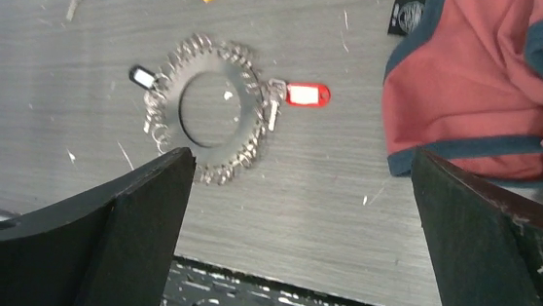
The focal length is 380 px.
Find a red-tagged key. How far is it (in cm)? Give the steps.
Position in the image: (312, 95)
Edge pixels: (287, 95), (330, 95)
Span in pixels = 330 - 287 = 43 px
Real span ≈ 4.5 cm
Distance from the camera = focal length * real span / span in pixels = 380 * 4.5 / 43 = 39.8 cm
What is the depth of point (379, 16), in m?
0.351
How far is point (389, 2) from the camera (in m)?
0.347
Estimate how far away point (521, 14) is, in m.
0.278
